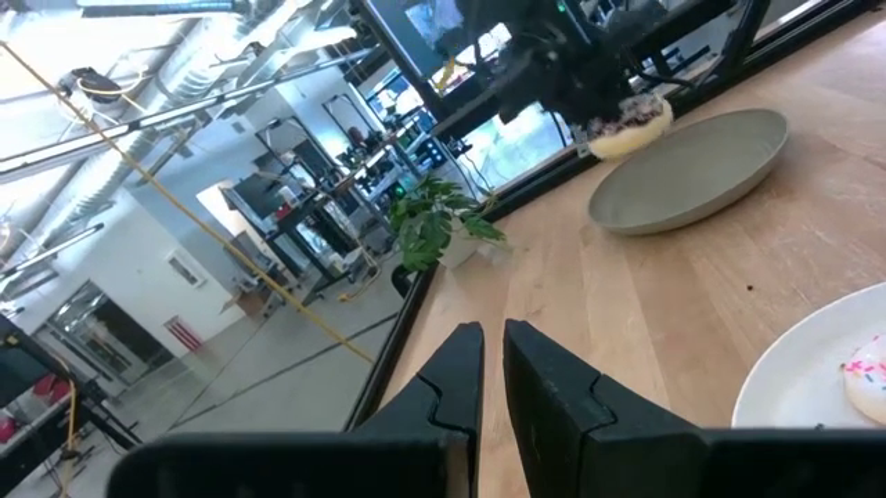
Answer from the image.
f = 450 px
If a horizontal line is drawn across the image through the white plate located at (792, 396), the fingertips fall above it.
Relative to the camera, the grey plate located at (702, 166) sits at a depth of 448mm.
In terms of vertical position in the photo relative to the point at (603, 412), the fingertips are further up.
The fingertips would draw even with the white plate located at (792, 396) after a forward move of 89mm.
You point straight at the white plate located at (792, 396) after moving 163mm right and 88mm down.
